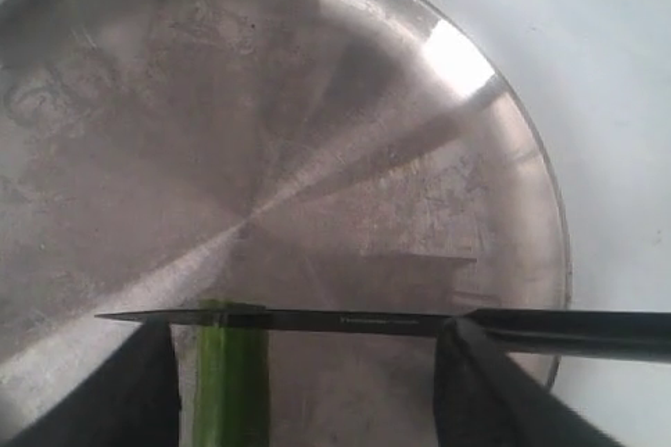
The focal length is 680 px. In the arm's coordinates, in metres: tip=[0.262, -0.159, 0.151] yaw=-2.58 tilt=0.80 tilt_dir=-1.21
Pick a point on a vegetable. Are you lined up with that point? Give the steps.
Vegetable: pixel (232, 418)
Going straight down, the gripper lands at: (231, 428)
Gap right in the picture ≈ -0.001 m
Gap up in the picture ≈ 0.003 m
Picture right, in the arm's axes = (cos(yaw), sin(yaw)) = (cos(-2.58), sin(-2.58)) = (-0.846, -0.533)
Picture up, in the arm's axes = (-sin(yaw), cos(yaw)) = (0.533, -0.846)
Move = gap right * picture right + gap up * picture up = -0.001 * (-0.846, -0.533) + 0.003 * (0.533, -0.846) = (0.002, -0.002) m
Goal = tip + move = (0.262, -0.159) + (0.002, -0.002) = (0.264, -0.161) m
Distance to move = sqrt(0.002^2 + (-0.002)^2) = 0.003 m
Lined up (within 0.02 m)? 0.003 < 0.02, so yes
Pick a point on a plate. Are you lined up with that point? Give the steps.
Plate: pixel (24, 79)
Going straight down, the gripper lands at: (231, 428)
Gap right in the picture ≈ -0.088 m
Gap up in the picture ≈ 0.134 m
Picture right, in the arm's axes = (cos(yaw), sin(yaw)) = (cos(-2.58), sin(-2.58)) = (-0.846, -0.533)
Picture up, in the arm's axes = (-sin(yaw), cos(yaw)) = (0.533, -0.846)
Move = gap right * picture right + gap up * picture up = -0.088 * (-0.846, -0.533) + 0.134 * (0.533, -0.846) = (0.146, -0.066) m
Goal = tip + move = (0.262, -0.159) + (0.146, -0.066) = (0.408, -0.225) m
Distance to move = sqrt(0.146^2 + (-0.066)^2) = 0.160 m
Lined up (within 0.02 m)? 0.160 >= 0.02, so no
